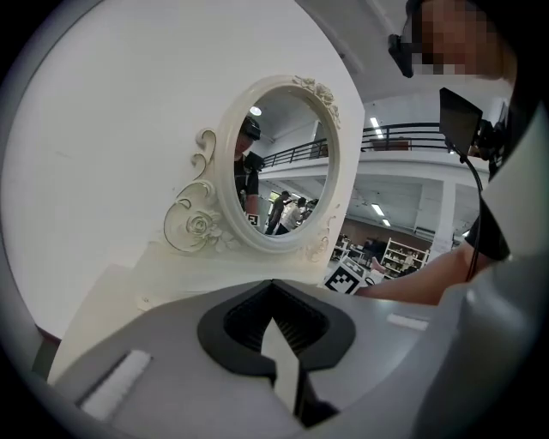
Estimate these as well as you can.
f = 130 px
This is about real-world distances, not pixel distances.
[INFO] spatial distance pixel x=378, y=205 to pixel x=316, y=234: 443 cm.
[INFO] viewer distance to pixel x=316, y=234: 55 cm.
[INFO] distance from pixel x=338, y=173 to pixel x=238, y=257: 55 cm.
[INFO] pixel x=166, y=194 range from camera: 28 cm.
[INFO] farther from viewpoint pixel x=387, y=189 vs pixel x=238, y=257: Pixel x=387, y=189.
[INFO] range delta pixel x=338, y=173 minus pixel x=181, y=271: 26 cm.
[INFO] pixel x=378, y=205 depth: 349 cm.
